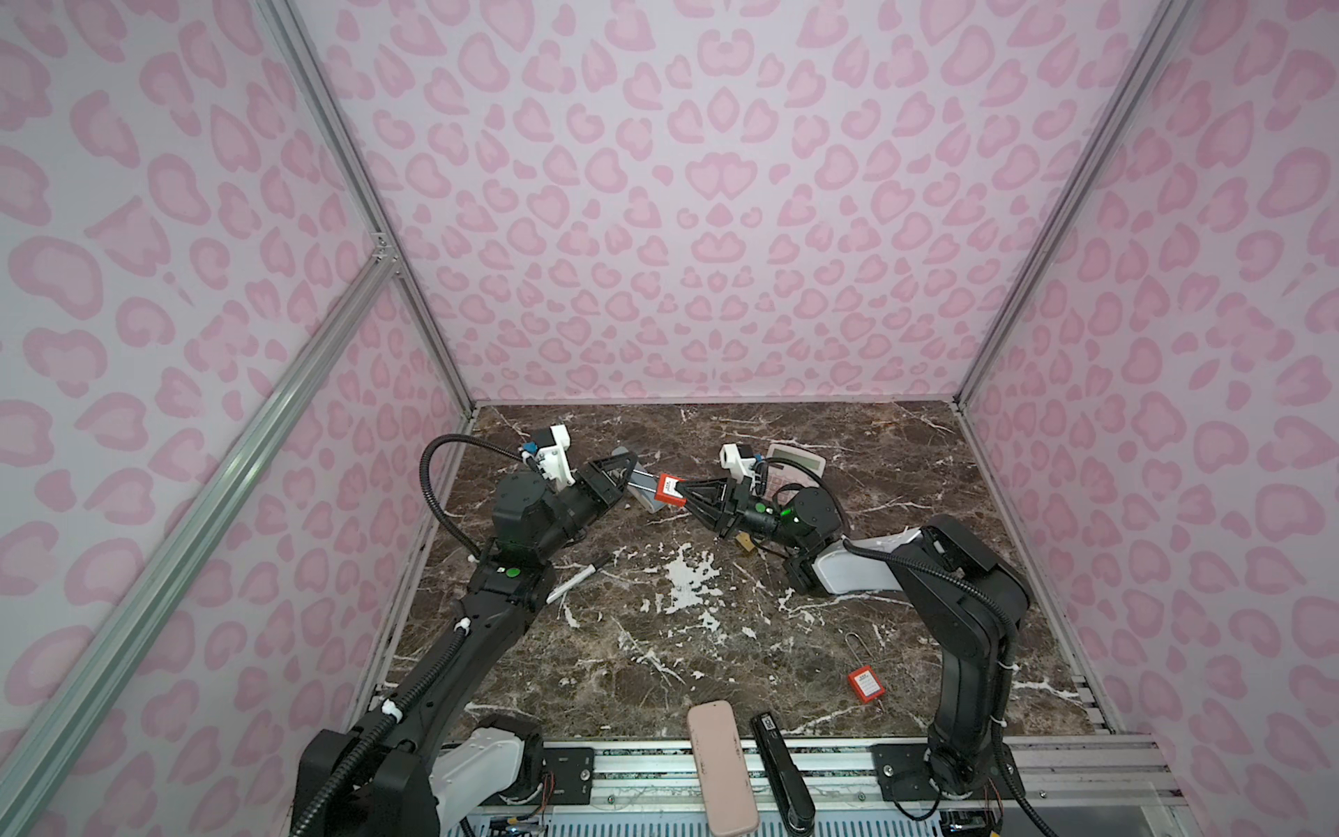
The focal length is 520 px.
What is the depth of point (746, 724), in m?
0.794
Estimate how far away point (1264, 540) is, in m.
0.631
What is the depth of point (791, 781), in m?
0.713
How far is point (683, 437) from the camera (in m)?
1.167
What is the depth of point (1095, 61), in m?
0.762
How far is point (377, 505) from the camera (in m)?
0.949
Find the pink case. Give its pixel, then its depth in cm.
(729, 807), 70.2 cm
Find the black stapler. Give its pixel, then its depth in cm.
(791, 789), 70.4 cm
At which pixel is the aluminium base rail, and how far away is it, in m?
(1116, 786), 0.740 m
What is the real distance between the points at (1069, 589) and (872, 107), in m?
0.901
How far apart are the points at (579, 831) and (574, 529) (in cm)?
42.0
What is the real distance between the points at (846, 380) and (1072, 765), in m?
0.801
